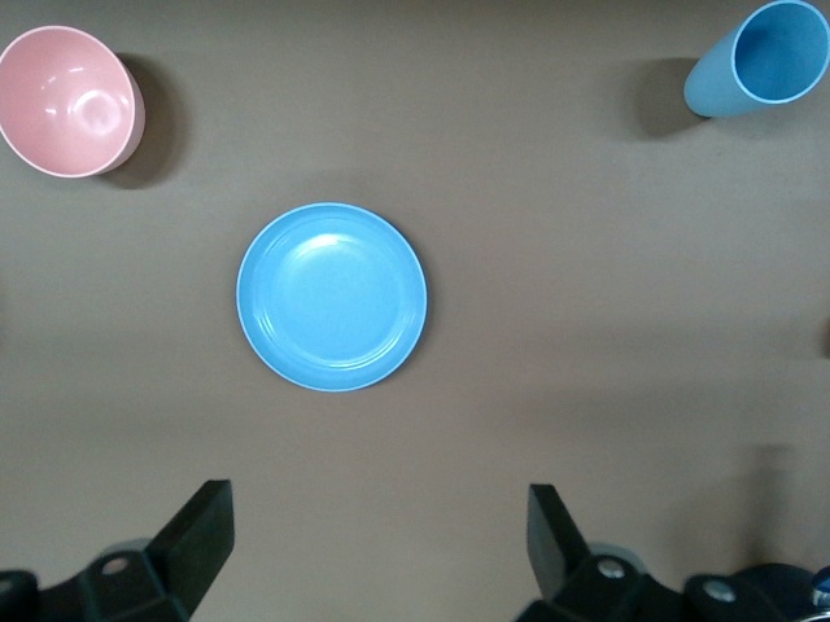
- Are the gripper fingertips closer than 17 centimetres to the blue plate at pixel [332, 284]?
= No
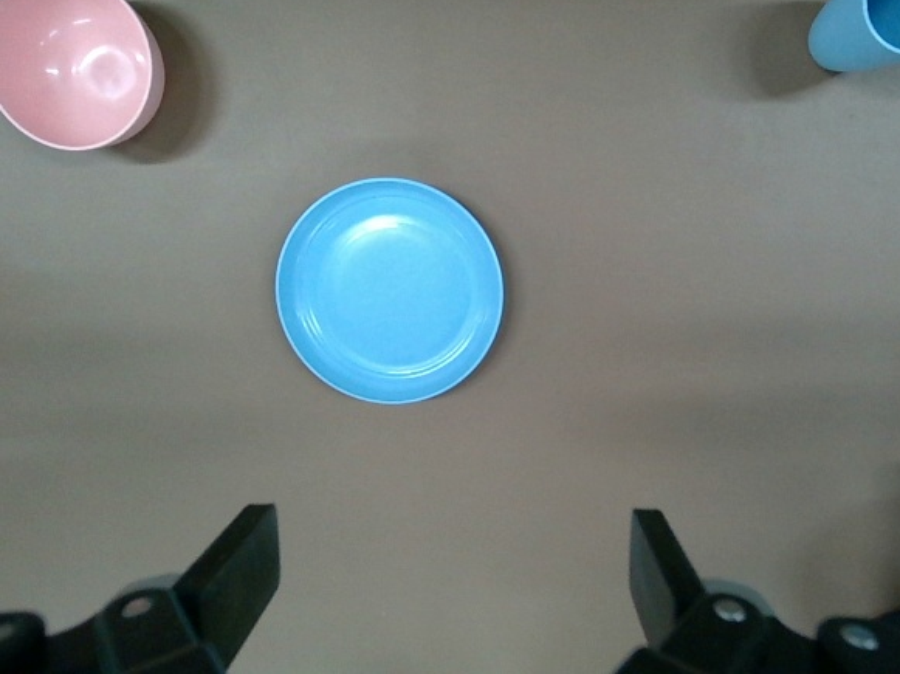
- Are the gripper fingertips closer than 90 centimetres to the blue plate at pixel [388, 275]?
= Yes
